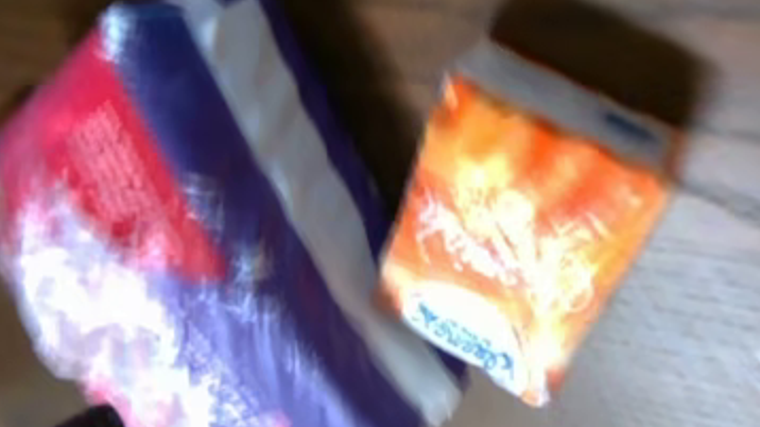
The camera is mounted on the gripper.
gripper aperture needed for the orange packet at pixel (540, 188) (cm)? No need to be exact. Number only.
5
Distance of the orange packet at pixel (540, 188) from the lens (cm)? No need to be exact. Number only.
14
